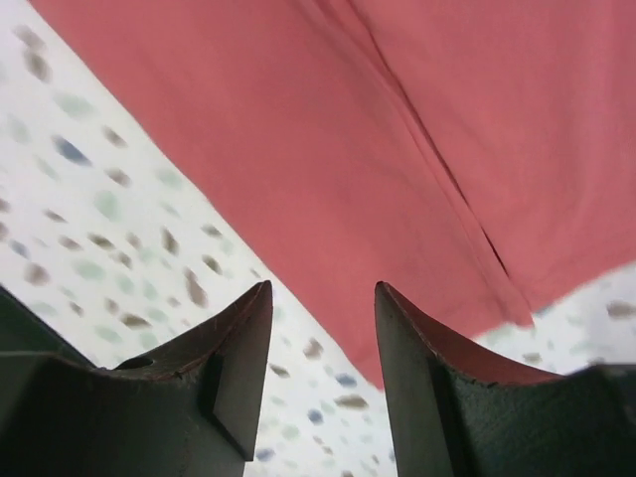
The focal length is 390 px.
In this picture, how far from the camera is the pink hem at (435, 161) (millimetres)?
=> 225 millimetres.
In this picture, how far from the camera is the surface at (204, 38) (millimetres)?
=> 200 millimetres.
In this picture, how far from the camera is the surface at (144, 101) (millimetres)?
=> 216 millimetres.
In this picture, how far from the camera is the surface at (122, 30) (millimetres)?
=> 200 millimetres.
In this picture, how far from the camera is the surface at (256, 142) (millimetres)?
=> 225 millimetres.
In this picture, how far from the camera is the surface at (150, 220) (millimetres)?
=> 251 millimetres.
